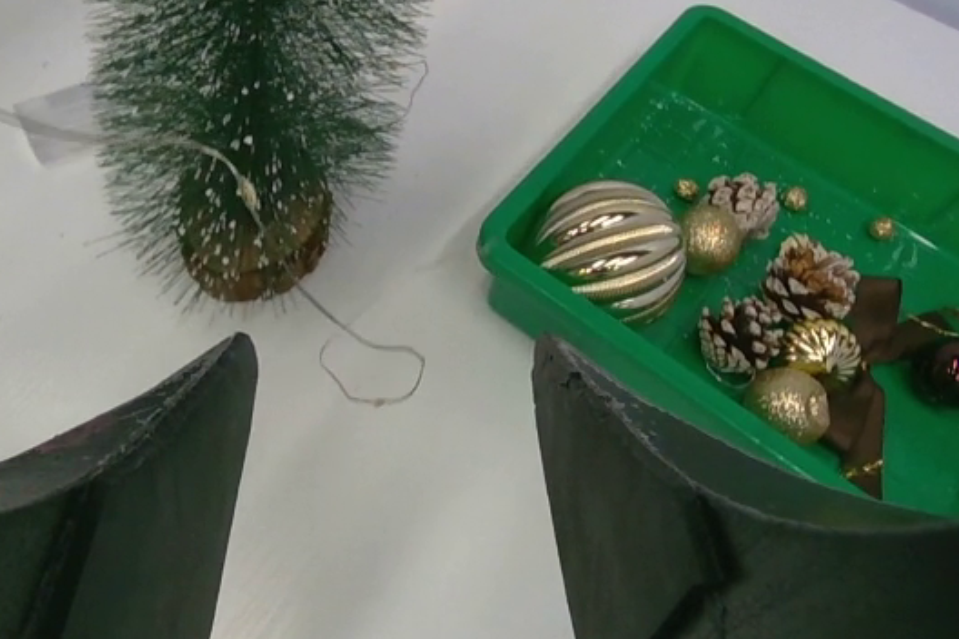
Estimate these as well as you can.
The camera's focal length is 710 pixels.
Input: Which way should the camera pan to push the pine cone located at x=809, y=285 further from the centre of the view, left or right?
Output: Left
Input: To move the pine cone off the picture by the shortest route, should it be slid right or left?
Output: Right
